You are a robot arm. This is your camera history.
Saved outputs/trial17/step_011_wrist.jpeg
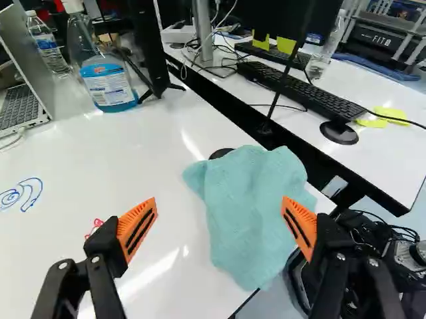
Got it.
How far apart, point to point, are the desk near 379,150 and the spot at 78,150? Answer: 0.684 metres.
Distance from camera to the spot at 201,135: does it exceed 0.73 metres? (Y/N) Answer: N.
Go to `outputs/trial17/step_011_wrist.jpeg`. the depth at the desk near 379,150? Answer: 0.362 metres.
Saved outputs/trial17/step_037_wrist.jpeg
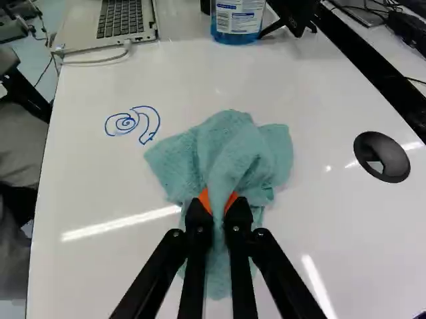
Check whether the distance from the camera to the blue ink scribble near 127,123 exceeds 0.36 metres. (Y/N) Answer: N.
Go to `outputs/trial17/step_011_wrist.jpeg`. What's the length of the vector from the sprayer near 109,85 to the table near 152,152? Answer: 0.213 metres.
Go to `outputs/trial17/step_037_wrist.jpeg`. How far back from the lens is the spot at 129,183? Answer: 0.214 metres.
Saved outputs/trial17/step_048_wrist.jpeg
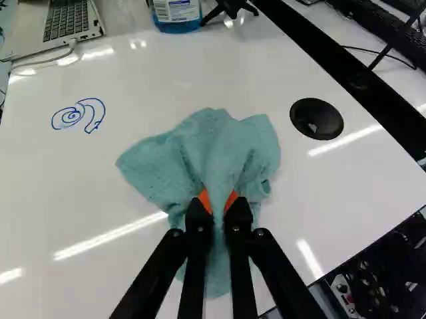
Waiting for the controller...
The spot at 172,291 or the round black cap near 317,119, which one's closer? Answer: The spot at 172,291.
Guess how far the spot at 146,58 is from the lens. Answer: 0.322 metres.
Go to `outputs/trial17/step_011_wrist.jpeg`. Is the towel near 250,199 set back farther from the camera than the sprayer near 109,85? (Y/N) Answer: N.
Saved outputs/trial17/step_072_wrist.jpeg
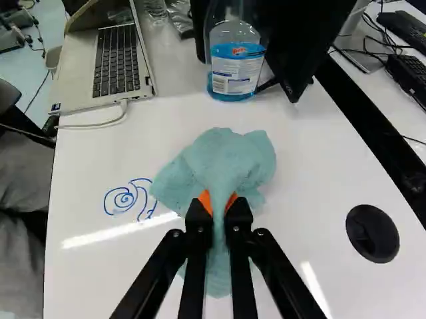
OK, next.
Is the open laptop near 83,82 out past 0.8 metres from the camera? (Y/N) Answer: N.
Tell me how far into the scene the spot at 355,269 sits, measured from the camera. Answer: 0.230 metres.
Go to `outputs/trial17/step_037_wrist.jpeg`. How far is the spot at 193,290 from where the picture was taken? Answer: 0.087 metres.
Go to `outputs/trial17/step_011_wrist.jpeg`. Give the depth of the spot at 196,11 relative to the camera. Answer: 0.529 metres.
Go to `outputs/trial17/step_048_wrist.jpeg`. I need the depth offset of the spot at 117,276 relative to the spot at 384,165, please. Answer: -0.064 metres.
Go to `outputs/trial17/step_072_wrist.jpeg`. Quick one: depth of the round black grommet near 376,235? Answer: 0.248 metres.
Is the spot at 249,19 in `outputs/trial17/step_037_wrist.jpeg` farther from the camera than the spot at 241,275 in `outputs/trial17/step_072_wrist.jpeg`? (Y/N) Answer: Y.
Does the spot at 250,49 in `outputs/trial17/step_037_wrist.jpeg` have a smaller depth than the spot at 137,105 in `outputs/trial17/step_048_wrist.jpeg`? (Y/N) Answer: N.
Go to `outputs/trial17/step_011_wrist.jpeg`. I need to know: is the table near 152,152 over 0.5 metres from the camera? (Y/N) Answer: N.
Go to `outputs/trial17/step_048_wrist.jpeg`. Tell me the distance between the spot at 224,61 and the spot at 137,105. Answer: 0.196 metres.
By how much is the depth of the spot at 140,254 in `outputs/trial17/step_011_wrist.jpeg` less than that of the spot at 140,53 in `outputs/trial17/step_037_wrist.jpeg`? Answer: 0.105 metres.
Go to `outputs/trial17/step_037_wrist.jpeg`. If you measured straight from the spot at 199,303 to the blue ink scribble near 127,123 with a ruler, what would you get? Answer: 0.264 metres.
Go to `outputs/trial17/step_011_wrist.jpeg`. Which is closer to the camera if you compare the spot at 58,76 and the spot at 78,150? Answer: The spot at 78,150.
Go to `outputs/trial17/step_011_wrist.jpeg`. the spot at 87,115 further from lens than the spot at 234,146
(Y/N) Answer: Y.
